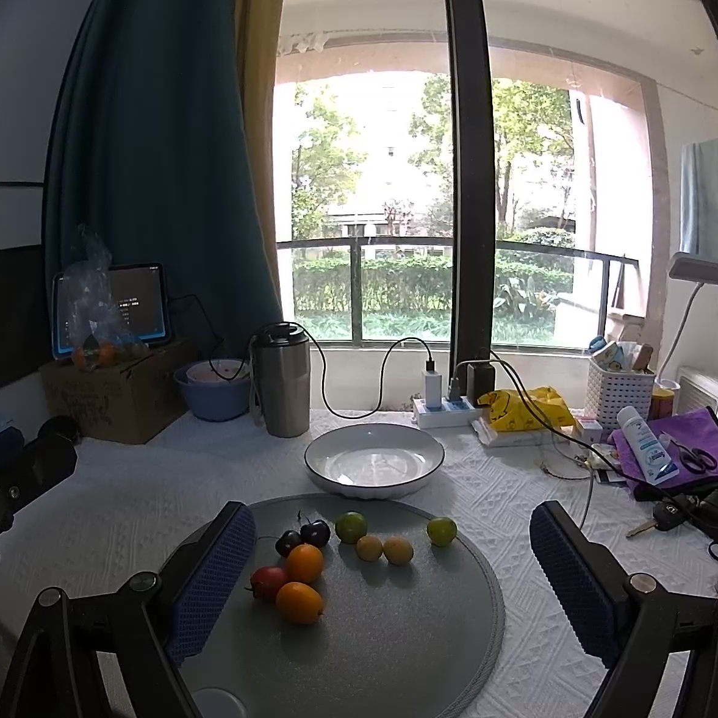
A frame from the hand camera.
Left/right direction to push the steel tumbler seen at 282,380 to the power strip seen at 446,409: right.
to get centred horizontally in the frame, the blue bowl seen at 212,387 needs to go right.
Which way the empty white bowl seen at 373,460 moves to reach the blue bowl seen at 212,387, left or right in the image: left.
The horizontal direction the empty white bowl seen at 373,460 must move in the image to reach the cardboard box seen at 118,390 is left.
